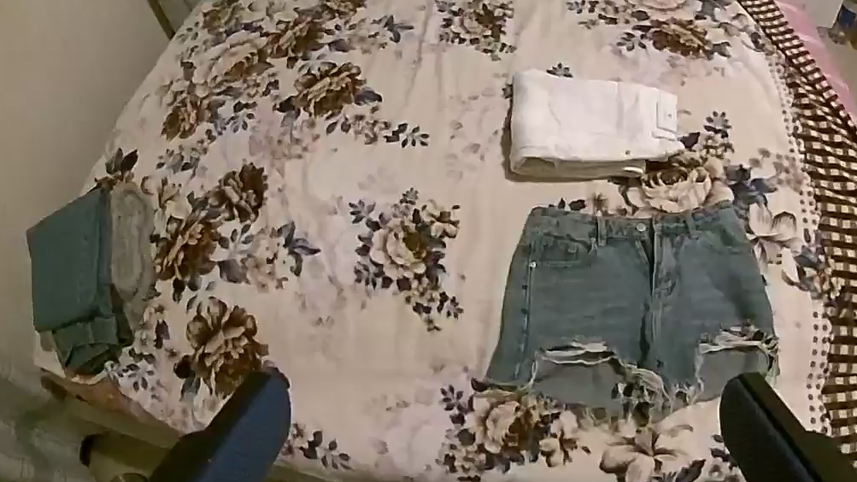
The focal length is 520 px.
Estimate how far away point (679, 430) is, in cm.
77.6
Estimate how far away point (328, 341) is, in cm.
87.5
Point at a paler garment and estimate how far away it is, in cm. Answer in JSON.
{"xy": [572, 126], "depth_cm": 103.3}
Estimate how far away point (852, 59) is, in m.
1.963
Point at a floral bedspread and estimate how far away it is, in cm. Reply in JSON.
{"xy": [315, 138], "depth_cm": 111.1}
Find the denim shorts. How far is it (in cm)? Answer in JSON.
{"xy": [619, 311], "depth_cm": 86.8}
